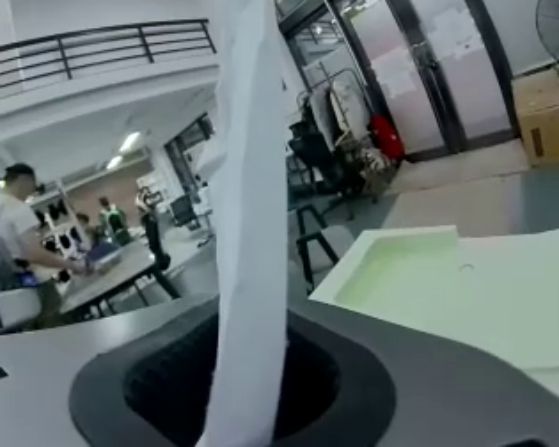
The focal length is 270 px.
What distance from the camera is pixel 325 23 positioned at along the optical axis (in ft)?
10.207

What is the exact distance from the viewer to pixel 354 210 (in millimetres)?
2952

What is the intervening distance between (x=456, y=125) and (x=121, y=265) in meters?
3.726

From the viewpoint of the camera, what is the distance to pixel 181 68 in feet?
10.997

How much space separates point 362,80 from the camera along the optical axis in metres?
3.199

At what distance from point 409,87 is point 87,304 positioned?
12.550 feet

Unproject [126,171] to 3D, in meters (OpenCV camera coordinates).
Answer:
(-3.846, -1.202, 6.022)

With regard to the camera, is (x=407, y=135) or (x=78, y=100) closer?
(x=78, y=100)

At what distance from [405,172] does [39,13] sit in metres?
5.565

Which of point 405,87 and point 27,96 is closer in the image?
point 27,96

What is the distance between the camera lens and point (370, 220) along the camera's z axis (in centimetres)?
258.7

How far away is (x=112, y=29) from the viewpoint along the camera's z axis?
9.081 ft

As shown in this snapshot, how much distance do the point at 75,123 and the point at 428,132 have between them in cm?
460.0

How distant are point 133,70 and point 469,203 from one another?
4.083m

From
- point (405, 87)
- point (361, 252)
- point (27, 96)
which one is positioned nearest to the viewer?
point (361, 252)

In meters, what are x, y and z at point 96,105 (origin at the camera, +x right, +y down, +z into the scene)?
(-2.284, -1.394, 2.651)

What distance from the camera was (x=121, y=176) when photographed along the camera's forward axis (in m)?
5.959

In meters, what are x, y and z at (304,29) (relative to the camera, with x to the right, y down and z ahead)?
(0.452, -2.843, 3.332)

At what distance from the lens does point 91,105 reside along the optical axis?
2604 mm

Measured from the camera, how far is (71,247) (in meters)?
2.907

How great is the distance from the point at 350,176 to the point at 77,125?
3.569m

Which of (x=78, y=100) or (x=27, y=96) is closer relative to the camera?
(x=27, y=96)

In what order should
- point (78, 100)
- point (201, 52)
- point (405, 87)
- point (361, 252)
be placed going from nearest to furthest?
point (361, 252)
point (78, 100)
point (405, 87)
point (201, 52)
